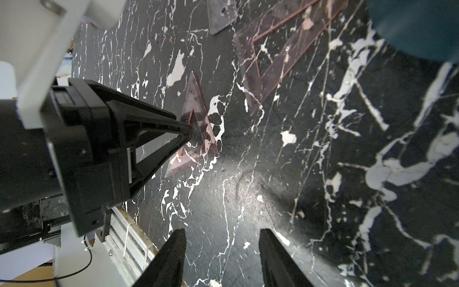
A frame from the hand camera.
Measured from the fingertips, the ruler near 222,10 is 178 millimeters away.
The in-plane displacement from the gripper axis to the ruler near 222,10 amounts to 2 millimeters to the left and 127 millimeters up.
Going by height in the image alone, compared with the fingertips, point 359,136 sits higher.
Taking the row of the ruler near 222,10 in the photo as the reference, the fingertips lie below it.
